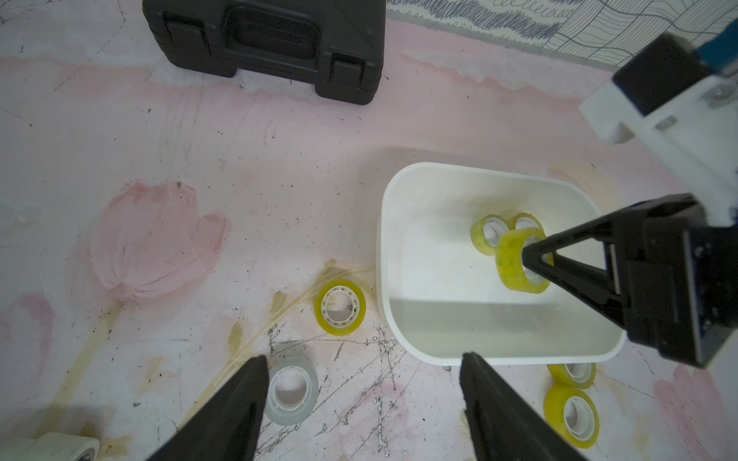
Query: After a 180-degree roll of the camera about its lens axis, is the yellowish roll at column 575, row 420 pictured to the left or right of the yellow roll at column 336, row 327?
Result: left
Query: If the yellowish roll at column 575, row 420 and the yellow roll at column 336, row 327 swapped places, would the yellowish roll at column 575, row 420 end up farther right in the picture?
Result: no
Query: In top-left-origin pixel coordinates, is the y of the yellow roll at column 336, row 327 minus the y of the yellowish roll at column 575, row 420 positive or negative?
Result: negative
